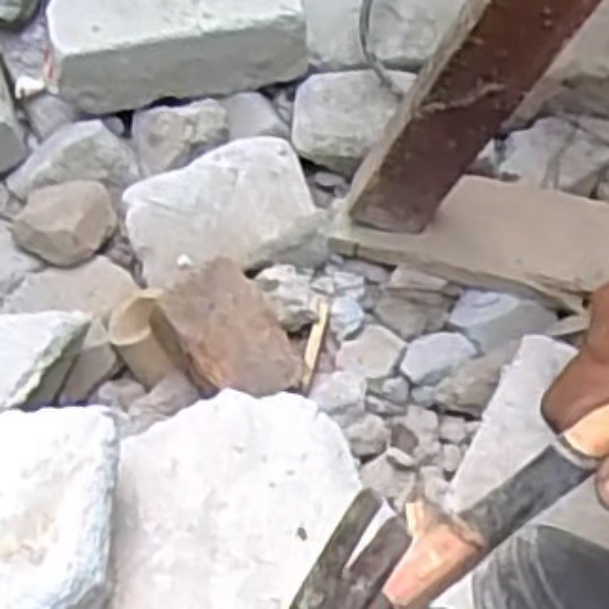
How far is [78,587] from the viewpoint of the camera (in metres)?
0.551

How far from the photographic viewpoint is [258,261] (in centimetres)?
84.0

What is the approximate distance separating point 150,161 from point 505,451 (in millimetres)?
391

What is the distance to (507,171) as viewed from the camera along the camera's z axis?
2.869ft

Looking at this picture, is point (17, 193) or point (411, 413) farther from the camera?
point (17, 193)

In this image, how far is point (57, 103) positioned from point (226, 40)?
15.8 cm

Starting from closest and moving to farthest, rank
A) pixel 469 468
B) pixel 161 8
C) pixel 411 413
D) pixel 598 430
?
pixel 598 430
pixel 469 468
pixel 411 413
pixel 161 8

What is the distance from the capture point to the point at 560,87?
2.911 feet

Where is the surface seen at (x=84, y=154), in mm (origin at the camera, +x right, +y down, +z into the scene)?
(-176, -120, 874)

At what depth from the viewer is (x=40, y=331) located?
71.8 cm

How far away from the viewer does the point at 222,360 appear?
2.408 feet

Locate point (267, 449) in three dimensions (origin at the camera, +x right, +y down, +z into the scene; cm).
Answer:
(-2.3, 8.9, 67.7)

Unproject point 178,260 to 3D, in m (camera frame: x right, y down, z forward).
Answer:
(-0.095, -0.034, 0.830)

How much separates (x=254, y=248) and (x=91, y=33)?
21.3 centimetres

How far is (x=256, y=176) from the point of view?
2.770 ft

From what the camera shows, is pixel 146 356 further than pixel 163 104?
No

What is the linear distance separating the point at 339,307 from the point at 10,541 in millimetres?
333

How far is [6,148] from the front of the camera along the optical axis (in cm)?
88.8

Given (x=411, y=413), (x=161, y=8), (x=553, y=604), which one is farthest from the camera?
(x=161, y=8)

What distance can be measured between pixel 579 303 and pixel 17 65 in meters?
0.514

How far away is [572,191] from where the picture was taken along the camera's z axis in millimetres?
867

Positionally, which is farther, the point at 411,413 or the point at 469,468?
the point at 411,413

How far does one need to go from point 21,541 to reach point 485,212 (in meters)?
0.441
